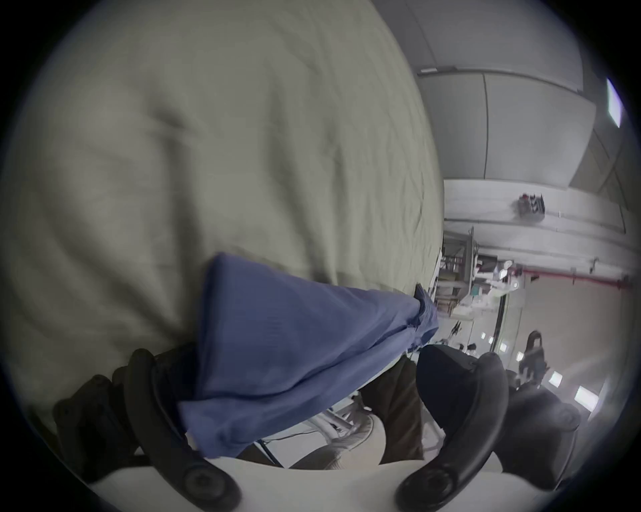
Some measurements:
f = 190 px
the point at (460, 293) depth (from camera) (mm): 1822
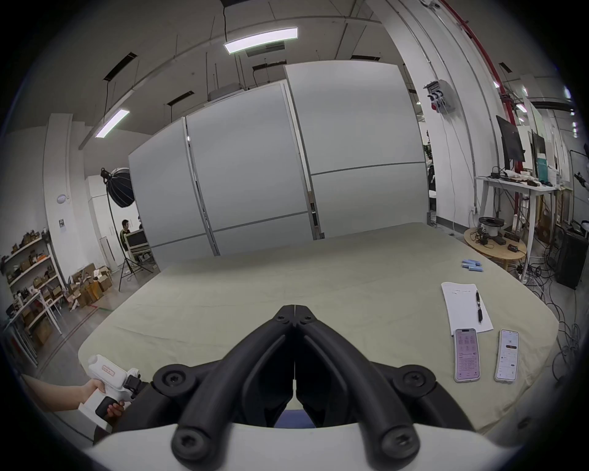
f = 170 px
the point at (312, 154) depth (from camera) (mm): 1338
